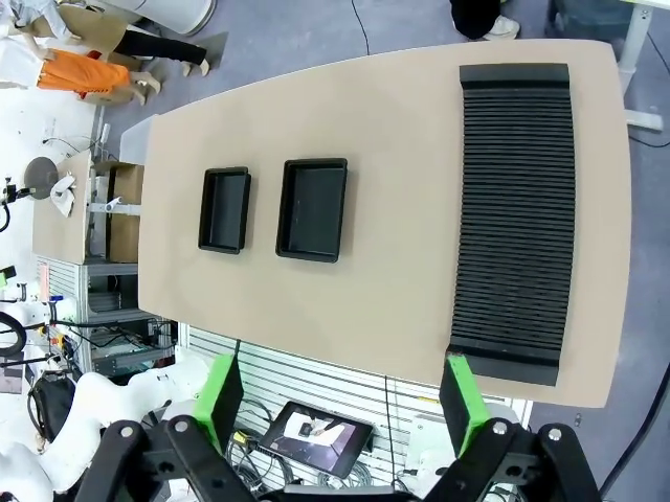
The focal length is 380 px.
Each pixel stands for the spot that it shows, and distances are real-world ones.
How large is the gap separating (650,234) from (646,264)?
0.111 meters

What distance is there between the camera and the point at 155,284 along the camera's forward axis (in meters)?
1.000

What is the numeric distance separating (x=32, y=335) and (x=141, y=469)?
291.6 cm

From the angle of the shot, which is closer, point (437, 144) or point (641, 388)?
point (437, 144)

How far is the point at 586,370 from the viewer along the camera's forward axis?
1.539ft

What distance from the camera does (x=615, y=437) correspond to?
1076 millimetres

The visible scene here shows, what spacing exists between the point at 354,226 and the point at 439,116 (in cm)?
24.8

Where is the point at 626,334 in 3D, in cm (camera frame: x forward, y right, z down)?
(108.5, 110.0, 27.2)

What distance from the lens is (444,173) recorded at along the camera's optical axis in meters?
0.589

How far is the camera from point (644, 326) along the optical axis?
1046mm

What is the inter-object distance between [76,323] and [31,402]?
618 millimetres

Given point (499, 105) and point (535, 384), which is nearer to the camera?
point (535, 384)

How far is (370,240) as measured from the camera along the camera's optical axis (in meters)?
0.660

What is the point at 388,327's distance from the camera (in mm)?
644

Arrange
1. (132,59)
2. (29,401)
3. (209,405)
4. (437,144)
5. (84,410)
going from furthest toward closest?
1. (132,59)
2. (29,401)
3. (84,410)
4. (437,144)
5. (209,405)

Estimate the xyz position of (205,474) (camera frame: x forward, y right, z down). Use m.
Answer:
(0.072, -0.029, 0.048)

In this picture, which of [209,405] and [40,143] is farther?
[40,143]

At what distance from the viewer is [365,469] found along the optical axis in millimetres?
814

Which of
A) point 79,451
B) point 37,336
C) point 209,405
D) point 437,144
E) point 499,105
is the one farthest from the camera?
point 37,336

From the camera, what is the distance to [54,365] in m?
1.796

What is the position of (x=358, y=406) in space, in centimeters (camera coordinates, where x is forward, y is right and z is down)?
(82.6, 5.7, 33.6)

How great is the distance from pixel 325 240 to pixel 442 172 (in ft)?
0.824

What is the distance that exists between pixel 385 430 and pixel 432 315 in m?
0.353
